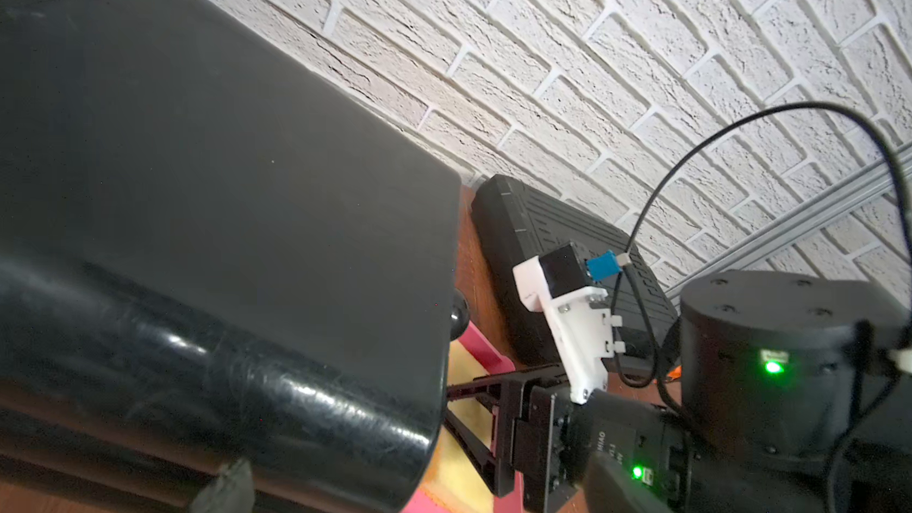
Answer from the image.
Input: alignment move for the sponge located at (454, 485) (inches)?
Output: 0.9 inches to the right, 6.9 inches down
Input: Robot, how far forward along the gripper's pointing direction is the sponge located at (454, 485) from your fingertips (inches)?
Output: 4.3 inches
